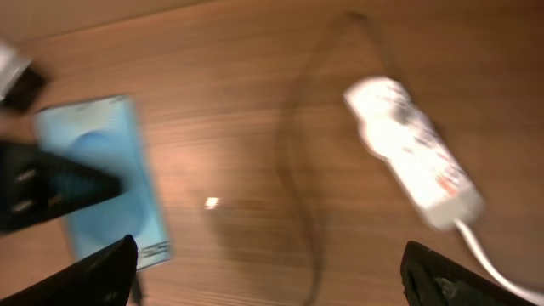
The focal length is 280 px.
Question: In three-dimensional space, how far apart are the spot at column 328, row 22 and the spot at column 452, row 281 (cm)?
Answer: About 46 centimeters, straight-line.

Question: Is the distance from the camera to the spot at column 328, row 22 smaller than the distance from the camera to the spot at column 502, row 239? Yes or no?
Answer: No

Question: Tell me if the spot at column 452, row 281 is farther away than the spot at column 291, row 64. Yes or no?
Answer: No

